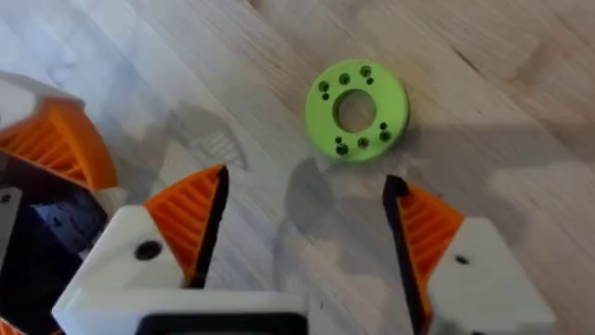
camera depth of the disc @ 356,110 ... 0.31 m
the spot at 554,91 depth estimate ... 0.27 m
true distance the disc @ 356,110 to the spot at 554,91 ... 0.16 m
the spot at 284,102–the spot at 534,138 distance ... 0.22 m
